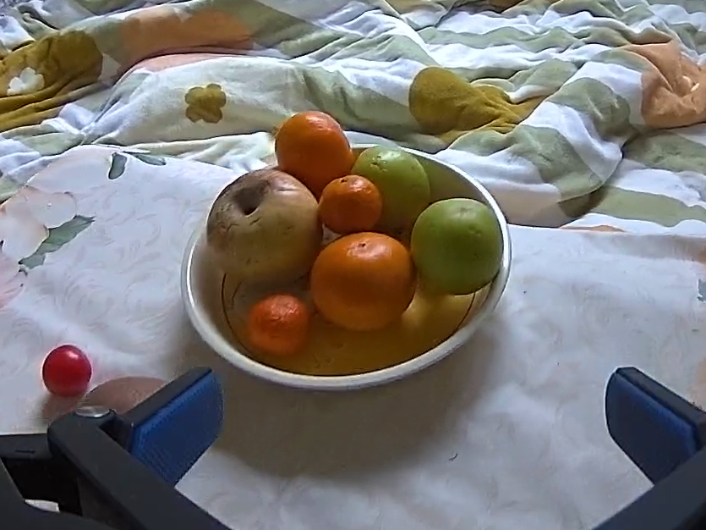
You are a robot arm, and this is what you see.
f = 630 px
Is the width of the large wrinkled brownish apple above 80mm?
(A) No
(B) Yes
(A)
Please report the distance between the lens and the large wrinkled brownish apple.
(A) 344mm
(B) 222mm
(A)
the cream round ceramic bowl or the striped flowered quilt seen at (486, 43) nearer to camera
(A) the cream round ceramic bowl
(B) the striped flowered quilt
(A)
